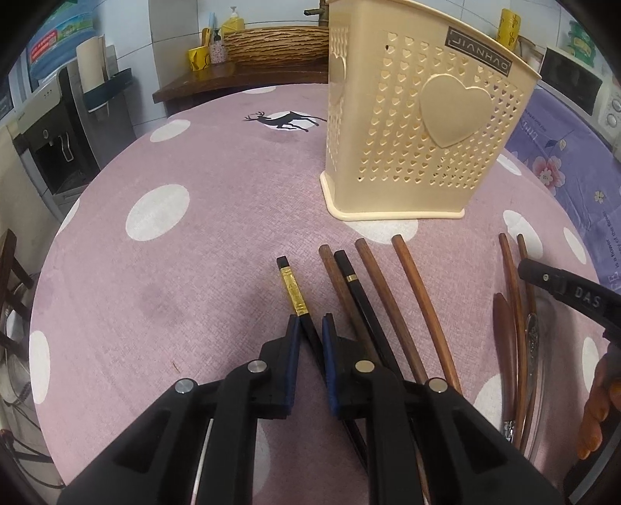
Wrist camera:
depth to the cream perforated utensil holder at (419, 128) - 11.6 centimeters
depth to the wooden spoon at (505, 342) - 11.5 centimeters
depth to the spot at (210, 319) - 12.7 centimeters
